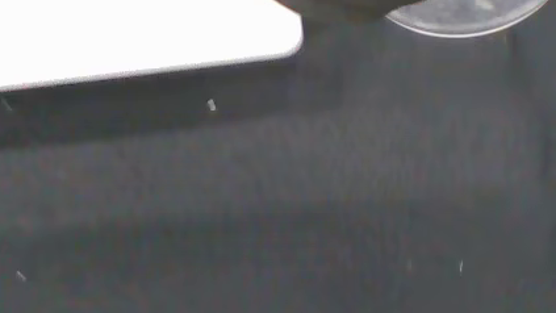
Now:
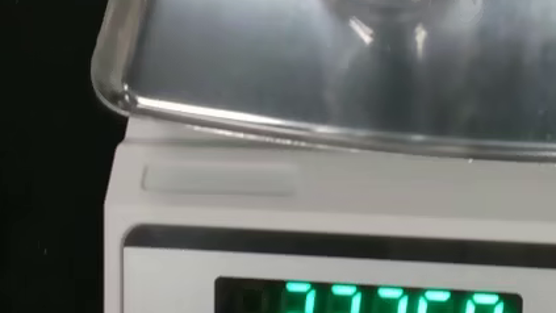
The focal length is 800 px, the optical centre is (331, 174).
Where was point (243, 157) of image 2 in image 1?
out of view
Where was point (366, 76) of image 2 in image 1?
out of view
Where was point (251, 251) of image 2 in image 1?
out of view
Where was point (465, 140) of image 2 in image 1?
out of view
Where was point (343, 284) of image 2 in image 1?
out of view
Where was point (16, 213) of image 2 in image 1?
out of view
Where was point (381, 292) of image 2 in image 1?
out of view
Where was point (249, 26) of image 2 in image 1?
out of view
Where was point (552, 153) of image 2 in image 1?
out of view
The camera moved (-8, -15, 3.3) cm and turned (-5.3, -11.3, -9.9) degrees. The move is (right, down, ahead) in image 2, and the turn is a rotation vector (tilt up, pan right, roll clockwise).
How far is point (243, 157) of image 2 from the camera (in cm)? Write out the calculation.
Match in image 1: out of view, so can't triangulate
Depth by eye ~ 20.6 cm
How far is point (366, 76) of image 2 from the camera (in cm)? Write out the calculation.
Match in image 1: out of view, so can't triangulate
Depth by eye ~ 19.7 cm
